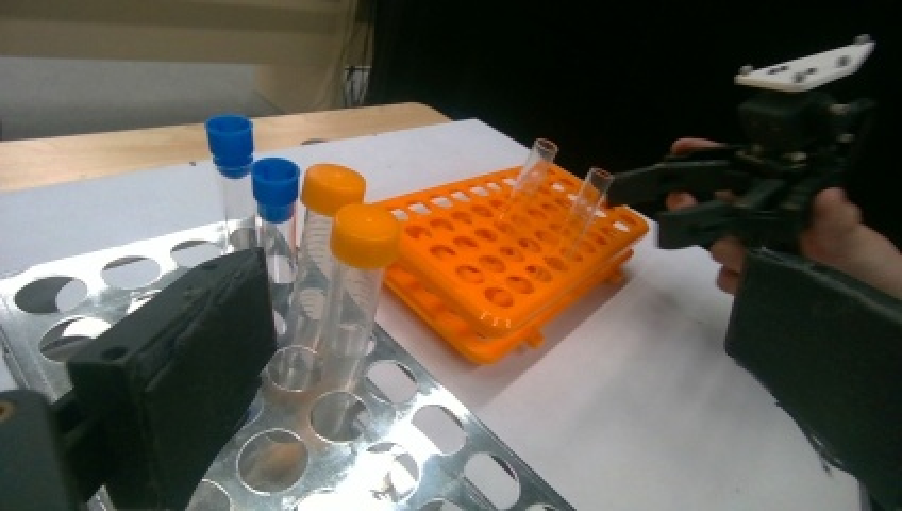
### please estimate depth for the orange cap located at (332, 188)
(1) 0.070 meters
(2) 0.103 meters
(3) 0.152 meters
(3) 0.152 meters

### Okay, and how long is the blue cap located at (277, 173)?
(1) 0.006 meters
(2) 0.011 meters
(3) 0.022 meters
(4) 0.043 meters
(3) 0.022 meters

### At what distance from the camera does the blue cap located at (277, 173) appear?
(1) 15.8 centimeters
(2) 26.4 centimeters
(1) 15.8 centimeters

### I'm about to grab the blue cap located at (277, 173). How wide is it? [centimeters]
1.4 centimeters

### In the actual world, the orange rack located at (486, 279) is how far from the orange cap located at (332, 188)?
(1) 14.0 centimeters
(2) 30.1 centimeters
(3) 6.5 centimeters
(1) 14.0 centimeters

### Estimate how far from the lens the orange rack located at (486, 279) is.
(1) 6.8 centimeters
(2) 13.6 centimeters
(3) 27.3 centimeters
(3) 27.3 centimeters

